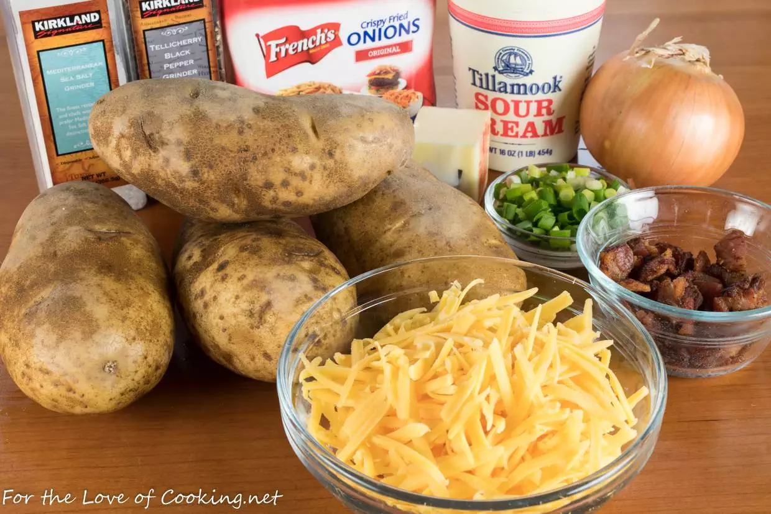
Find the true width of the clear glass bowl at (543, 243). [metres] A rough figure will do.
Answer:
0.07 metres
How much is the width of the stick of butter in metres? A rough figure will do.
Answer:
0.04 metres
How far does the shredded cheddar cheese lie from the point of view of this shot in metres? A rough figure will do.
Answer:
0.49 metres
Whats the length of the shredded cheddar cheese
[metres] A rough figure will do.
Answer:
0.13 metres
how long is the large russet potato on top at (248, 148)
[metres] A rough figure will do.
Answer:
0.15 metres
